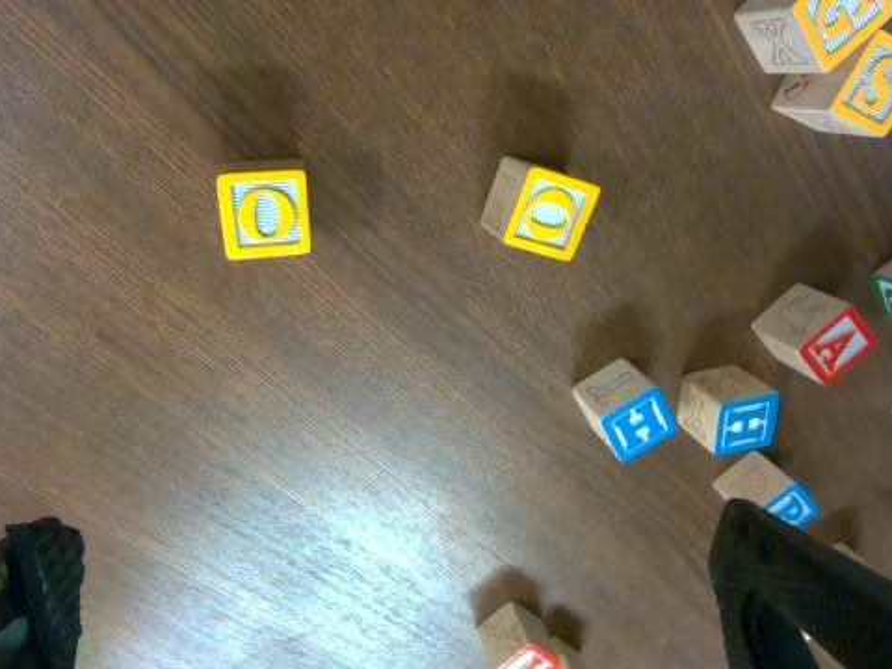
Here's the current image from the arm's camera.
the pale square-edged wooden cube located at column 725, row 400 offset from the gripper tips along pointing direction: 16.6 centimetres
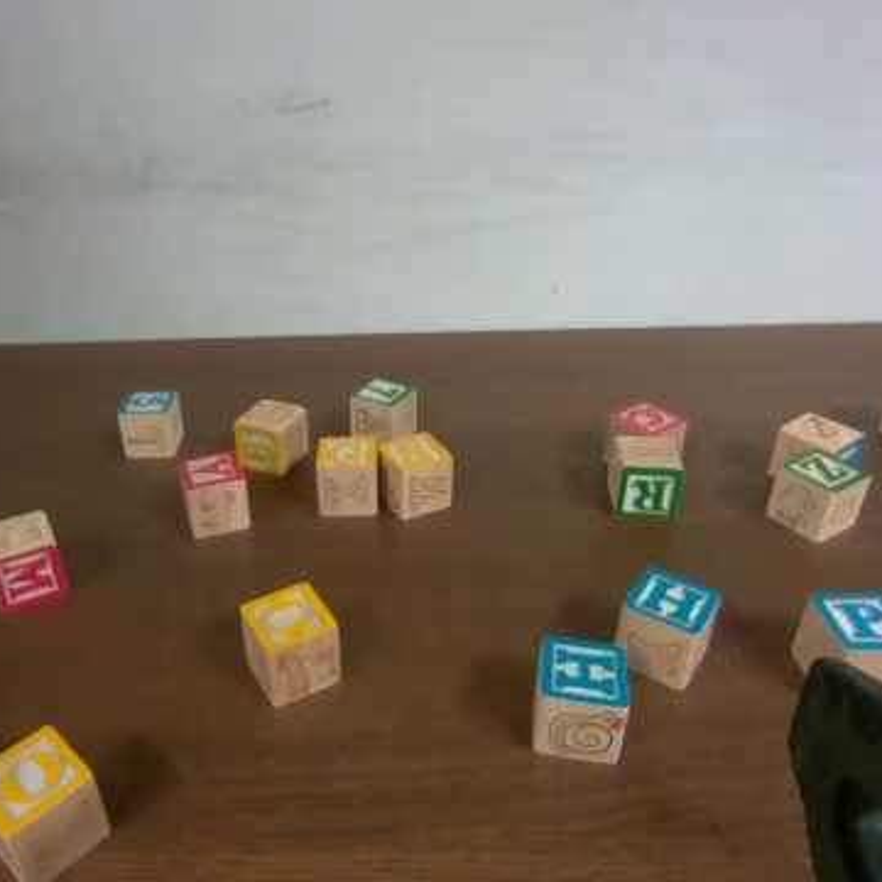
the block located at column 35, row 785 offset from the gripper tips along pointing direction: 10.4 centimetres
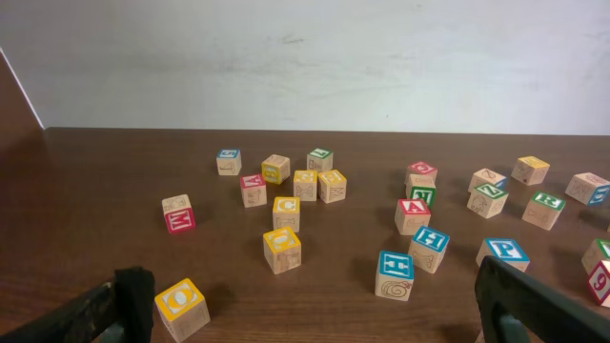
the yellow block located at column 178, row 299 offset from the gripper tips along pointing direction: 10.7 centimetres
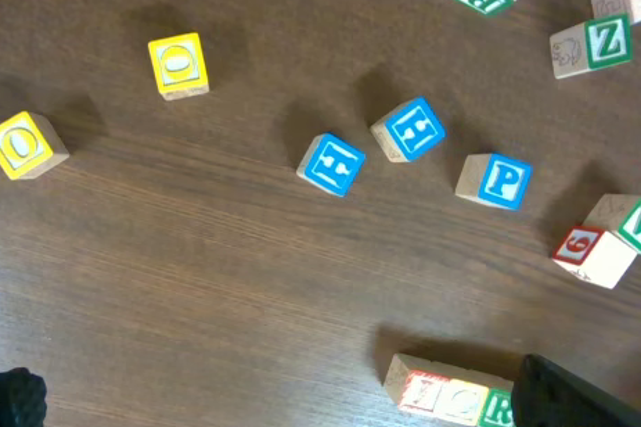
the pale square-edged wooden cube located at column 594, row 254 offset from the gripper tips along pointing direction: 19.6 centimetres
